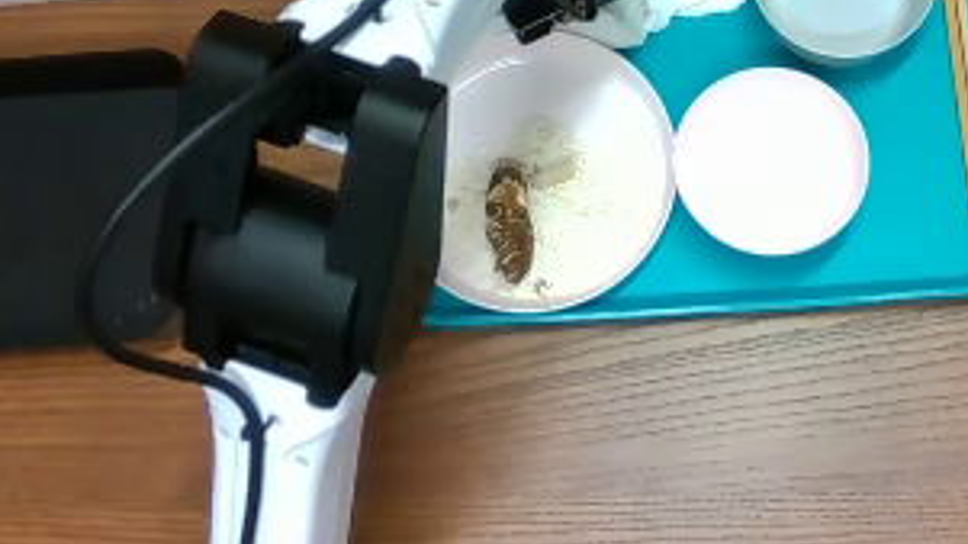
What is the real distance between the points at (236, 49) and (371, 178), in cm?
6.7
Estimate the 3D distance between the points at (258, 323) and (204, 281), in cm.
2.5
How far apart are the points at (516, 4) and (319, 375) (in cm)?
33.2
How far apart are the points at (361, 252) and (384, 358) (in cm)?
5.0
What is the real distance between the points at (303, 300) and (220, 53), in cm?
9.5
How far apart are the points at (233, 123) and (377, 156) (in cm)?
5.5
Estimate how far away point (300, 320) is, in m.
0.540
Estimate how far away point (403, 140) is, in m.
0.510
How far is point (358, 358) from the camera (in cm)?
54.0
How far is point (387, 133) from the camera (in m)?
0.511
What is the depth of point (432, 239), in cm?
56.4
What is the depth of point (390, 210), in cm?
51.9
